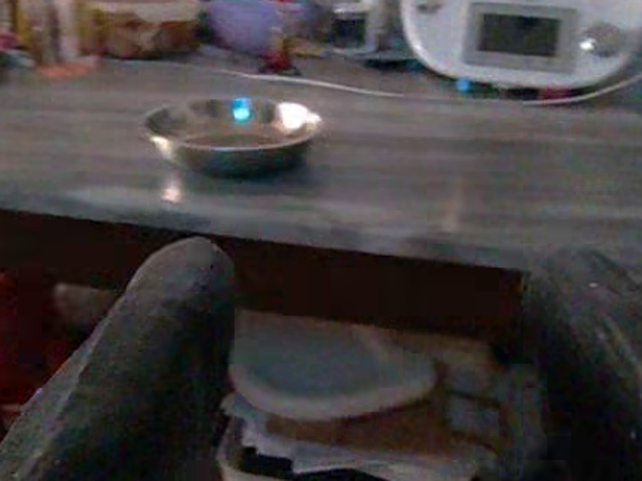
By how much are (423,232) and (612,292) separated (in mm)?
283

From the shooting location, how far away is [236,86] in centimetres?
65.9

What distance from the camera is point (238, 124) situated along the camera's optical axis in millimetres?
496

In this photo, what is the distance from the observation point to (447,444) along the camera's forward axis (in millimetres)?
794

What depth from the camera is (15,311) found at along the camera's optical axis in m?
0.762

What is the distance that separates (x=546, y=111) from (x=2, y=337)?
0.685m

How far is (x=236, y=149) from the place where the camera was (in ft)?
1.319

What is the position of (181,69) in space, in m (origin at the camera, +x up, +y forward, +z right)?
(0.202, 0.715, -0.165)

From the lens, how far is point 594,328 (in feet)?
0.251

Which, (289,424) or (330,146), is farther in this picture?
(289,424)

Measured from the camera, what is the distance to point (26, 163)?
17.10 inches

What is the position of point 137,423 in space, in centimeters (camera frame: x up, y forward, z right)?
(-1.9, 6.2, -1.9)

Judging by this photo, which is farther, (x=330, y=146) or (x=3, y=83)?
(x=3, y=83)

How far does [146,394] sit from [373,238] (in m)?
0.297

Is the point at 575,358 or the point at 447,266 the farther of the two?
the point at 447,266

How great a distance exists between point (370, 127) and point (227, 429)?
495mm

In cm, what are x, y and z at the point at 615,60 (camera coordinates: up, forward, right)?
(19.5, 64.8, 32.0)

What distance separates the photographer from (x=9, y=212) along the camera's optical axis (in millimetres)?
386

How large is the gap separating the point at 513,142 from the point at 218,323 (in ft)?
1.626

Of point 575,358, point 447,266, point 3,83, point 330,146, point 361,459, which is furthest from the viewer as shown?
point 361,459

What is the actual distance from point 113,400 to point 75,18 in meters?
0.724

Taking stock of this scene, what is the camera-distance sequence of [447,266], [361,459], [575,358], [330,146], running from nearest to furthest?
[575,358], [447,266], [330,146], [361,459]

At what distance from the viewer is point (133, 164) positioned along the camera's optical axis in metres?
0.439
